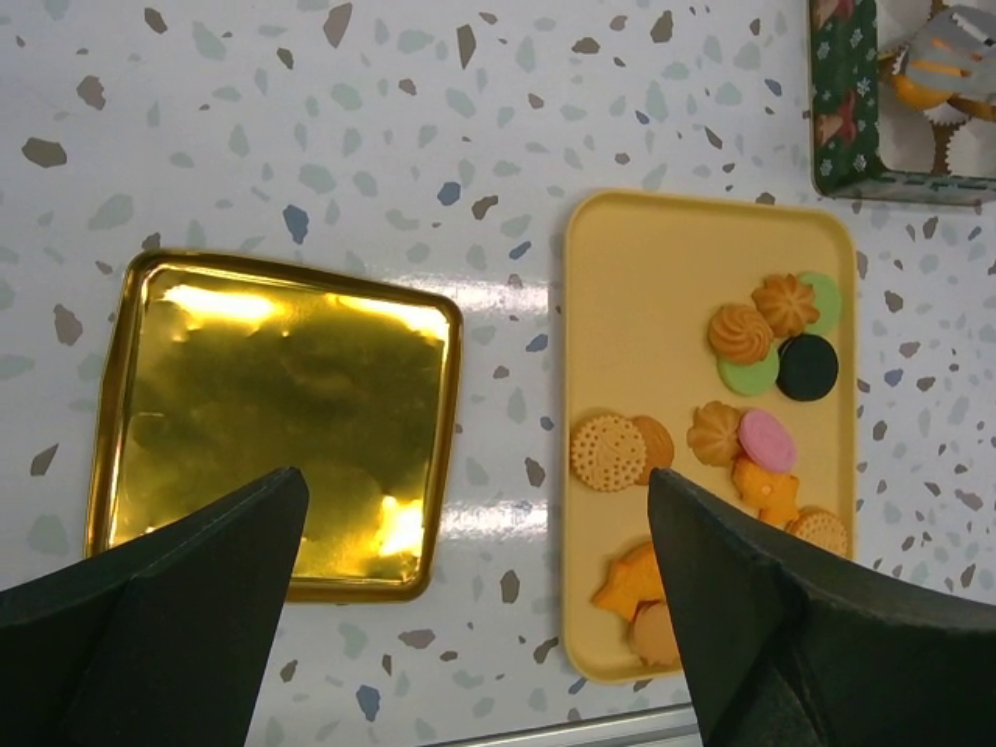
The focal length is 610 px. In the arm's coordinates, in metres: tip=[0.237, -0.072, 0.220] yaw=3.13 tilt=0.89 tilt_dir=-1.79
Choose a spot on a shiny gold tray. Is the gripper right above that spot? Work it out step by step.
Shiny gold tray: pixel (251, 366)
Where the gripper would land: (396, 429)
Offset right in the image ≈ -0.078 m
Offset up in the image ≈ 0.034 m
Image right, in the arm's axes = (cos(yaw), sin(yaw)) = (cos(3.13), sin(3.13)) = (-1.000, 0.012)
Image up, in the arm's axes = (-sin(yaw), cos(yaw)) = (-0.012, -1.000)
Move = offset right · image right + offset up · image up = -0.078 · (-1.000, 0.012) + 0.034 · (-0.012, -1.000) = (0.078, -0.035) m
Goal = tip + move = (0.237, -0.072) + (0.078, -0.035) = (0.315, -0.107) m
Length of the move = √(0.078² + (-0.035)²) = 0.085 m
Lined up (within 0.02 m)? 0.085 ≥ 0.02, so no
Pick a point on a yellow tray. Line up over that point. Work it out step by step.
Yellow tray: pixel (655, 263)
Where the gripper would land: (396, 429)
Offset right in the image ≈ 0.164 m
Offset up in the image ≈ 0.105 m
Image right, in the arm's axes = (cos(yaw), sin(yaw)) = (cos(3.13), sin(3.13)) = (-1.000, 0.012)
Image up, in the arm's axes = (-sin(yaw), cos(yaw)) = (-0.012, -1.000)
Move = offset right · image right + offset up · image up = 0.164 · (-1.000, 0.012) + 0.105 · (-0.012, -1.000) = (-0.165, -0.103) m
Goal = tip + move = (0.237, -0.072) + (-0.165, -0.103) = (0.072, -0.175) m
Length of the move = √((-0.165)² + (-0.103)²) = 0.195 m
Lined up before moving (within 0.02 m)? 0.195 ≥ 0.02, so no
